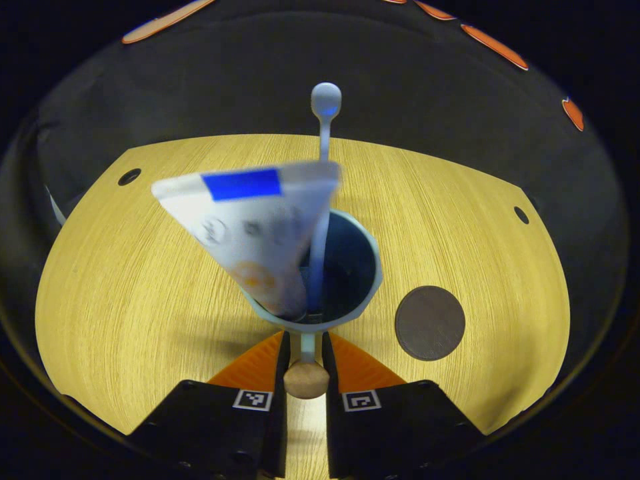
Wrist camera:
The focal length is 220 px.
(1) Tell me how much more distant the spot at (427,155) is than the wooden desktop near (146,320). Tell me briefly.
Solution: About 23.9 centimetres.
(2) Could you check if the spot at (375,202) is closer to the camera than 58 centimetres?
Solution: yes
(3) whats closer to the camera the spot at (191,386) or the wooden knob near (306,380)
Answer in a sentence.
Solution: The spot at (191,386) is nearer.
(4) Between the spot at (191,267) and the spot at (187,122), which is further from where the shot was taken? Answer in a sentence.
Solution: The more distant is the spot at (187,122).
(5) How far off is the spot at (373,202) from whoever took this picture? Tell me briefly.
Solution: 33.8 centimetres.
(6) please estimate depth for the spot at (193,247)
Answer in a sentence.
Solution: The depth is 27.2 centimetres.
